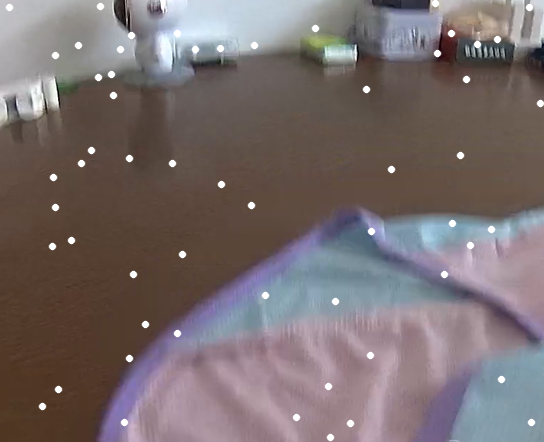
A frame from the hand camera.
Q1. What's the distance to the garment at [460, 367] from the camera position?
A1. 0.216 metres

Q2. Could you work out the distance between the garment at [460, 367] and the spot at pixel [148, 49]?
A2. 0.473 metres

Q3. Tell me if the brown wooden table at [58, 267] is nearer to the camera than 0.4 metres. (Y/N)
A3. Y

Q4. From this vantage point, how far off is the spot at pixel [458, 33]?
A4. 0.643 metres

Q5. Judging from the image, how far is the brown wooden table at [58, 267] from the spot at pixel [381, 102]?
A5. 0.327 metres

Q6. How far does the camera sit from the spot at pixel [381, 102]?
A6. 0.489 metres

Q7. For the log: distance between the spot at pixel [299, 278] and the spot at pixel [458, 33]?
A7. 0.517 metres

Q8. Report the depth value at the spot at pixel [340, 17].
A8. 0.699 metres

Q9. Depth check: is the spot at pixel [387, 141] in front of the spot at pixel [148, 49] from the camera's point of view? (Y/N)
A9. Y

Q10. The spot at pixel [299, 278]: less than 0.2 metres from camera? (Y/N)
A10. N

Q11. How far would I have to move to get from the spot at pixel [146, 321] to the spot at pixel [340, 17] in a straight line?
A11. 0.575 metres

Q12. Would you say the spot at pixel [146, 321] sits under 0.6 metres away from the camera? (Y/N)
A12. Y

